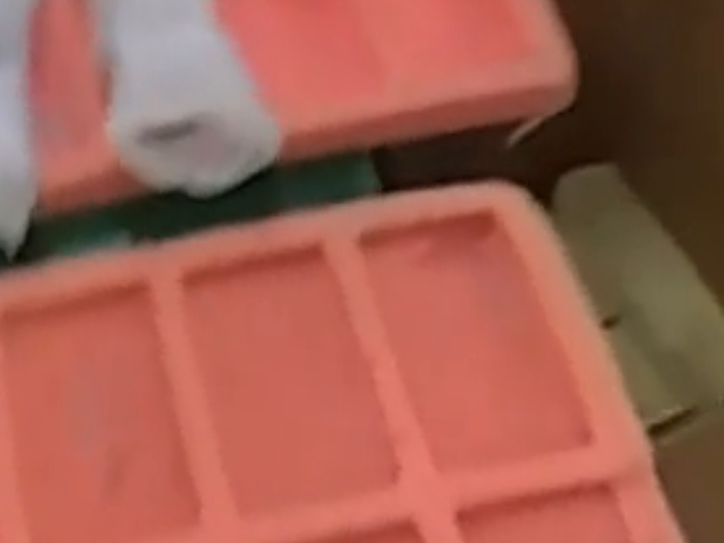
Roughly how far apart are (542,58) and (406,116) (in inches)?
3.10

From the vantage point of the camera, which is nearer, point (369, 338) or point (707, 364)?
point (369, 338)

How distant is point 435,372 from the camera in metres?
0.70

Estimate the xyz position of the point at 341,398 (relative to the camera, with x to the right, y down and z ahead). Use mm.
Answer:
(-10, 58, 682)

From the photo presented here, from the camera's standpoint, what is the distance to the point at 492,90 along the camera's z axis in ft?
2.60

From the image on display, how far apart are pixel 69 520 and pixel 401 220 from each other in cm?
22.4

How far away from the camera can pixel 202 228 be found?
747mm

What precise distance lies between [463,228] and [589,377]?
0.321 ft

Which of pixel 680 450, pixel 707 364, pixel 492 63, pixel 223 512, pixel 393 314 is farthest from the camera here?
pixel 707 364

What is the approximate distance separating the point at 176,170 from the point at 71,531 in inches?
7.29

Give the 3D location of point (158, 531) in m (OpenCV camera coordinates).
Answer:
(-0.088, 0.112, 0.637)

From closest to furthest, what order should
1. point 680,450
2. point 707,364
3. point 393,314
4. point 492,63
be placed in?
1. point 393,314
2. point 492,63
3. point 680,450
4. point 707,364

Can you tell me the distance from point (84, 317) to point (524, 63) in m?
0.27

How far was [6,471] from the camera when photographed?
649mm

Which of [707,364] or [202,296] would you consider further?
[707,364]

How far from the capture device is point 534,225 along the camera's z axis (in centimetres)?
76.5

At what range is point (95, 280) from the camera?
712 millimetres

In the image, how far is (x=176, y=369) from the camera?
681 mm

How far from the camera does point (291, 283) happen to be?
2.347 feet

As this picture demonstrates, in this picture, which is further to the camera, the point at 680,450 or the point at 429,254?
the point at 680,450

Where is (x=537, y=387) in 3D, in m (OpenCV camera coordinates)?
(0.080, 0.053, 0.699)

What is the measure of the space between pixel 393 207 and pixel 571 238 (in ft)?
2.47

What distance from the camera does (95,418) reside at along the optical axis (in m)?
0.66
